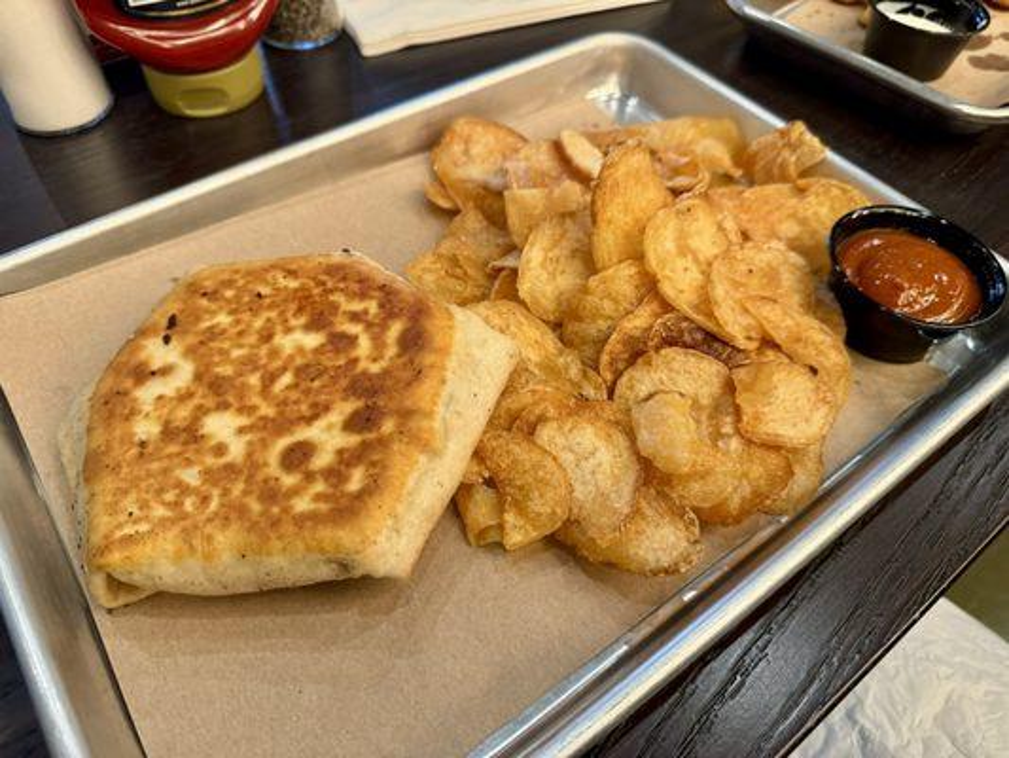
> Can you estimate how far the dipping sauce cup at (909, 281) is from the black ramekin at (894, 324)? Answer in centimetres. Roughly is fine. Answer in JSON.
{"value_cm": 2}
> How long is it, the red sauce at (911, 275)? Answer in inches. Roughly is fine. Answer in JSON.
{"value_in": 2}
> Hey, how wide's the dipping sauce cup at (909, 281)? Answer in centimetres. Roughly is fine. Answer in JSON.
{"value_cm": 6}
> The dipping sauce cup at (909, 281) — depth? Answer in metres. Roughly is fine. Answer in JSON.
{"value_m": 0.40}
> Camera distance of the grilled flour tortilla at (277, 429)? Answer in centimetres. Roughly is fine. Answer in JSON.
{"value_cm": 35}
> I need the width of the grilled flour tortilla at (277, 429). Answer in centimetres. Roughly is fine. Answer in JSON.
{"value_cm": 14}
